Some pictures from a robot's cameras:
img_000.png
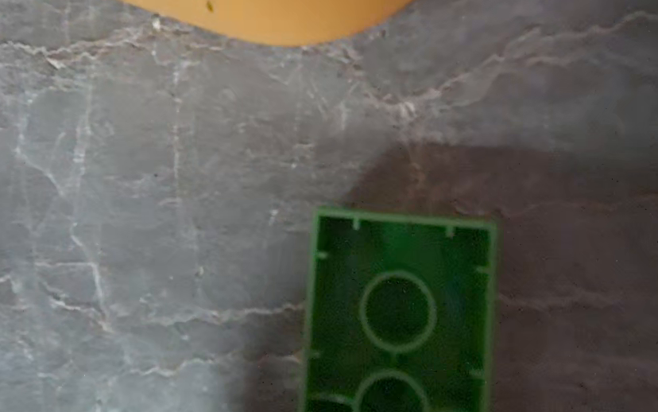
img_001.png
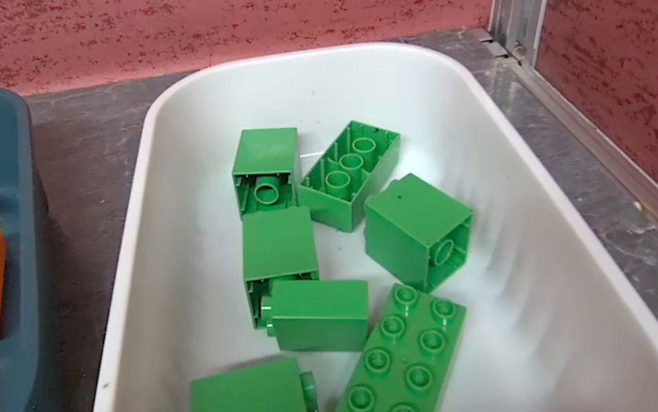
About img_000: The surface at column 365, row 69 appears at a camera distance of 11.9 centimetres.
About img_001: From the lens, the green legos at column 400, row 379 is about 20.3 centimetres away.
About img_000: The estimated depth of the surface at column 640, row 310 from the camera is 11.1 centimetres.
